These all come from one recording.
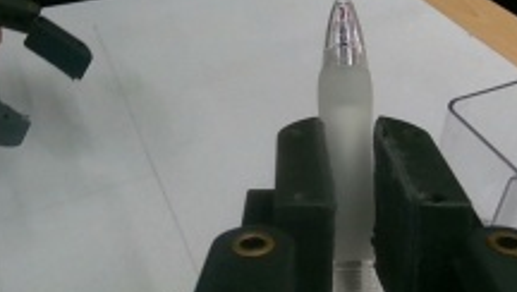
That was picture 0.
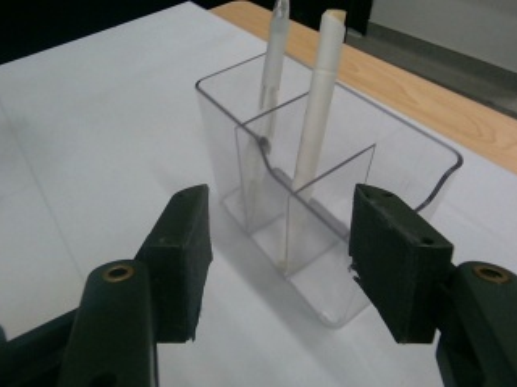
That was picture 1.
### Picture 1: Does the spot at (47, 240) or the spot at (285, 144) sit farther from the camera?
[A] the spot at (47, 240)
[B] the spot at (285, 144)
[A]

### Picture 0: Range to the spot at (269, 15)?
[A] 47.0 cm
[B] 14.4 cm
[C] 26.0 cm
[A]

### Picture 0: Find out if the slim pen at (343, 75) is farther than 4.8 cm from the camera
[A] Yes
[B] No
[A]

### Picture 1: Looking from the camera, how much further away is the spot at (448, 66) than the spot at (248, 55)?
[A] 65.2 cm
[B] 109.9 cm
[B]

